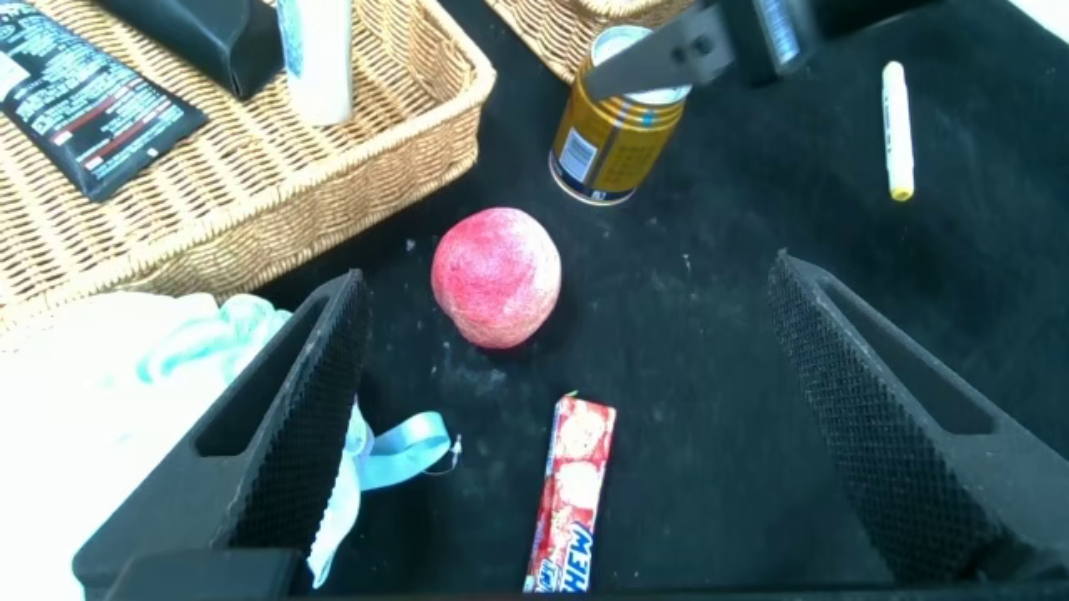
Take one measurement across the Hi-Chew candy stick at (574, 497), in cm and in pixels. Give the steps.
Real size ≈ 2.7 cm
Edges: (543, 492), (598, 501)
Size in the image = √((598 - 543)² + (501 - 492)²) = 56 px
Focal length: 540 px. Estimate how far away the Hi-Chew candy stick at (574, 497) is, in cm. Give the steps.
Depth = focal length × real size / size in the image = 540 × 2.7 / 56 = 26.0 cm
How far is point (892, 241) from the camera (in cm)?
39.9
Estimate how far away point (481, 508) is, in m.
0.267
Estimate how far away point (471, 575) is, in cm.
25.4
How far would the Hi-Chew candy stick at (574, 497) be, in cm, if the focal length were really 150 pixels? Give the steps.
Depth = focal length × real size / size in the image = 150 × 2.7 / 56 = 7.2 cm
